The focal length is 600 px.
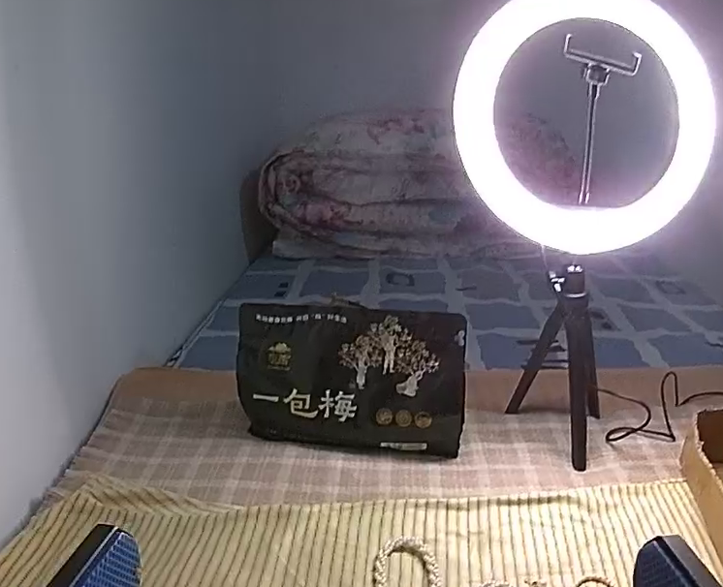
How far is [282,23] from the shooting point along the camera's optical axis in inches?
64.52

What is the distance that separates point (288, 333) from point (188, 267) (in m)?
0.451

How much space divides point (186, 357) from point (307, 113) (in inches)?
41.59

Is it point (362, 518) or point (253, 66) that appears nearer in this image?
point (362, 518)

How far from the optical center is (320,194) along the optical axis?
4.289ft

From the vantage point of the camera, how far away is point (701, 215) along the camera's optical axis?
5.849 feet

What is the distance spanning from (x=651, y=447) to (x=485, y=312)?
0.481 metres

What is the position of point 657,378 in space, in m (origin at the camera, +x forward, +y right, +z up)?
(0.739, 0.403, -0.108)

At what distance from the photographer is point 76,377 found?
2.032ft

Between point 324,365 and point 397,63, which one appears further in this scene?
point 397,63

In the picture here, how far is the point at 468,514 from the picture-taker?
1.638 ft

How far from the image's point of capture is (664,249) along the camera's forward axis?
6.014 ft

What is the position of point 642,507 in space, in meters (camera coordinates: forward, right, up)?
(0.488, 0.263, -0.194)

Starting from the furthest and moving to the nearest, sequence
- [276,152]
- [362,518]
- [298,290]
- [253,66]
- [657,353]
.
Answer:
1. [253,66]
2. [276,152]
3. [298,290]
4. [657,353]
5. [362,518]

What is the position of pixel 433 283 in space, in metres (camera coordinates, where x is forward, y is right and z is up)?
(1.178, 0.142, 0.021)

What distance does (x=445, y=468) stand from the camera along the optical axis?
0.574 m

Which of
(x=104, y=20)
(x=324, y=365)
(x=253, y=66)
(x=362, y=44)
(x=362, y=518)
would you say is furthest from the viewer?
(x=362, y=44)

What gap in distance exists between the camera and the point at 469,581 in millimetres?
424

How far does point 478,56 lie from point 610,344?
0.577m

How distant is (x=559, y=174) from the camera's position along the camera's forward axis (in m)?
0.535

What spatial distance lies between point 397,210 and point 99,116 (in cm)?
76.8

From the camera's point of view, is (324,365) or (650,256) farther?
(650,256)

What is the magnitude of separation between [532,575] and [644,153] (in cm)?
39.8
